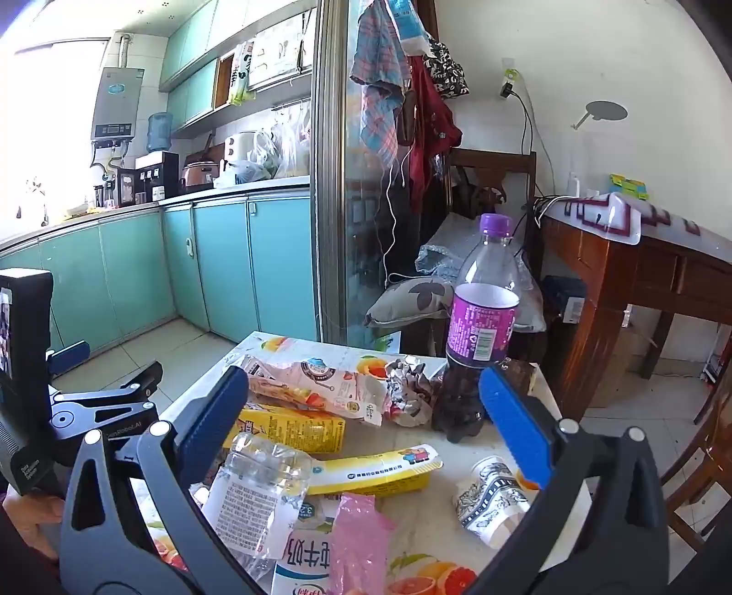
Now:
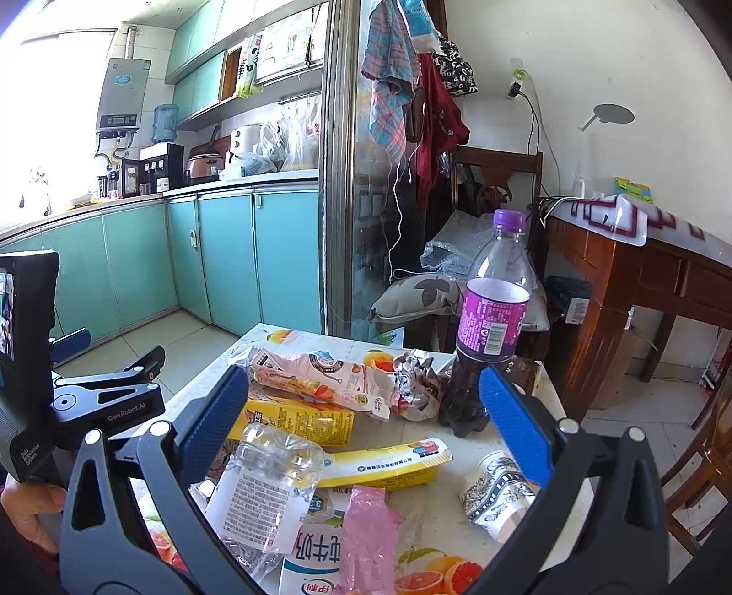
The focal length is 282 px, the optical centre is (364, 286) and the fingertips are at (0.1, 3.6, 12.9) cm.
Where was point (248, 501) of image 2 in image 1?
[237, 508]
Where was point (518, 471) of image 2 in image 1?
[511, 476]
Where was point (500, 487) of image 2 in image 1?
[492, 493]
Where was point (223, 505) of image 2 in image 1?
[214, 512]
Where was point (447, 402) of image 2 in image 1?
[439, 408]
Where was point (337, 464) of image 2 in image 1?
[328, 472]
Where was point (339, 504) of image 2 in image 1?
[330, 511]
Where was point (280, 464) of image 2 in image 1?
[270, 472]
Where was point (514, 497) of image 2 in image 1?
[506, 503]
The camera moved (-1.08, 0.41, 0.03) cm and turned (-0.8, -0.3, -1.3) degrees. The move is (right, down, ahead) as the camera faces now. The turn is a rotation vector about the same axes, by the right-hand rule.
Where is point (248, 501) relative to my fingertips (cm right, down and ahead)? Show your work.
Same point in image 1: (237, 508)
Lens distortion: too large to triangulate
Depth ≈ 12.0 cm
Right of the camera ≈ -6.9 cm
Down from the camera ≈ 12.7 cm
Offset = (right, down, depth) − fingertips = (-6.9, 12.7, 12.0) − (0.1, 3.6, 12.9) = (-7.0, 9.1, -0.9) cm
Between the fingers? no
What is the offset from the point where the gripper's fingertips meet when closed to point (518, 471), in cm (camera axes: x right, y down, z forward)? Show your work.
Same point in image 1: (511, 476)
Lens distortion: too large to triangulate
Depth ≈ 19.0 cm
Right of the camera ≈ 14.3 cm
Down from the camera ≈ 17.1 cm
Offset = (right, down, depth) − fingertips = (14.3, 17.1, 19.0) − (0.1, 3.6, 12.9) = (14.2, 13.5, 6.1) cm
Between the fingers? no
